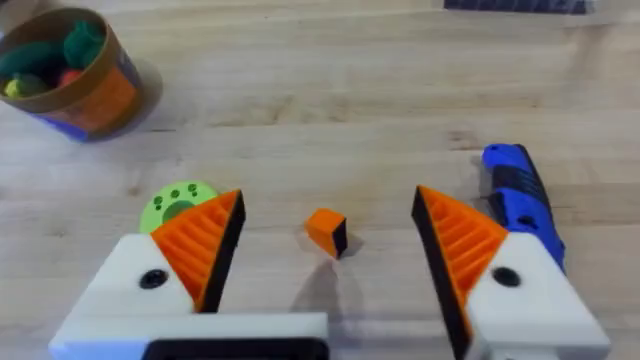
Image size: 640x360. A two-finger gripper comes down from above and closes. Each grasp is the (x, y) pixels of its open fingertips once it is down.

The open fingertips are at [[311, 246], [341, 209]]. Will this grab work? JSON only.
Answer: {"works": true}

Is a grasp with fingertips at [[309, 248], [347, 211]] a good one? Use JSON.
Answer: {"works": true}

